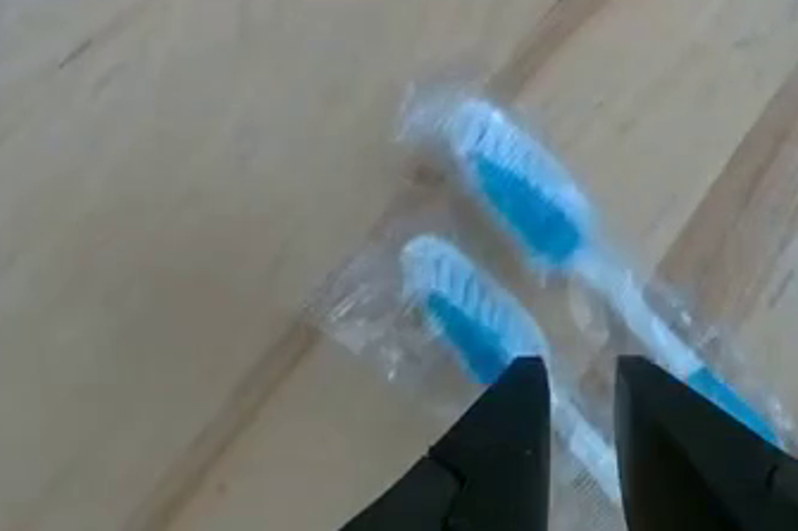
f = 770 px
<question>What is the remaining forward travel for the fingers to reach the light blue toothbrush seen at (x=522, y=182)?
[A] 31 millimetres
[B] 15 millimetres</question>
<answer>[A]</answer>
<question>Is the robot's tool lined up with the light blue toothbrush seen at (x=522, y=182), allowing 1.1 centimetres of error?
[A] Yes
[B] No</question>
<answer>[B]</answer>
